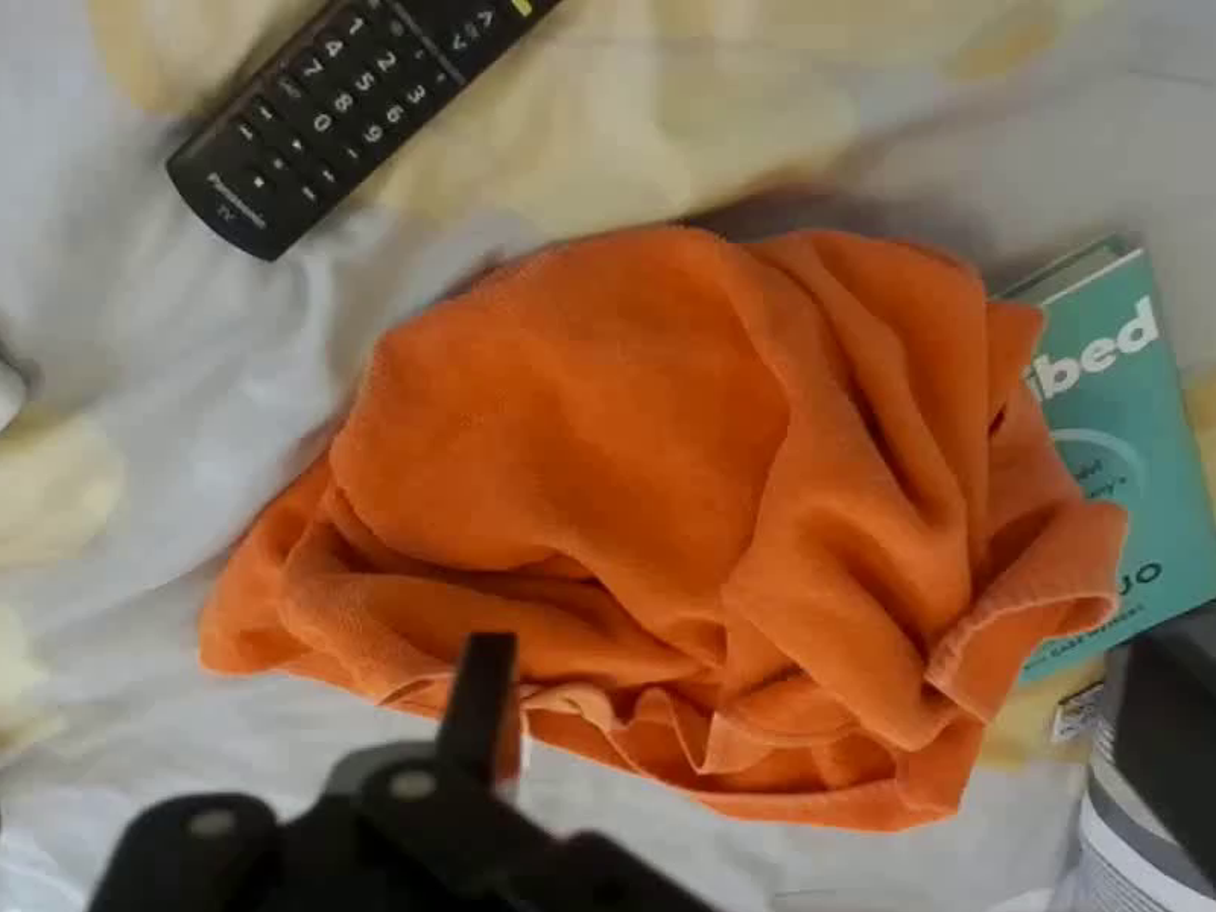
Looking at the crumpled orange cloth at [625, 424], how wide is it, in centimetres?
It measures about 30.6 cm.
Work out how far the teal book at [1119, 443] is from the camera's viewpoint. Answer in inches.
Its depth is about 21.3 in.
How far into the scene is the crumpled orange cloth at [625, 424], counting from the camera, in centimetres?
Roughly 42.2 cm from the viewpoint.
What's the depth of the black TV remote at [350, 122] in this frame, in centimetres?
It's roughly 39.4 cm from the lens.
